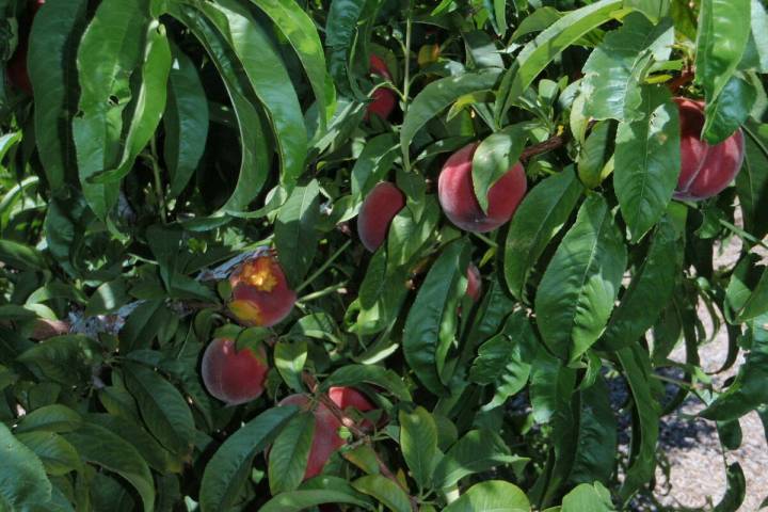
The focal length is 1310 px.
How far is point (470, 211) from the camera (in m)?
0.987
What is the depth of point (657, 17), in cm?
81.9
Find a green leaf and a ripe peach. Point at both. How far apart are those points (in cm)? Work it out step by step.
Green leaf: pixel (580, 283), depth ~ 90.8 cm
Ripe peach: pixel (704, 156), depth ~ 90.7 cm
Gap in the image plane ~ 12.3 cm
Depth gap = 90.8 - 90.7 = 0.1 cm
Total distance = sqrt(gap in the image plane**2 + depth gap**2) = sqrt(12.3**2 + 0.1**2) = 12.3 cm
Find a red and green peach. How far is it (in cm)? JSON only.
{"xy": [465, 193], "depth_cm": 97.9}
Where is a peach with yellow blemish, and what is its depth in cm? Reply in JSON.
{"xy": [260, 292], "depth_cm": 119.4}
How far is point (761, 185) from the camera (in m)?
1.001
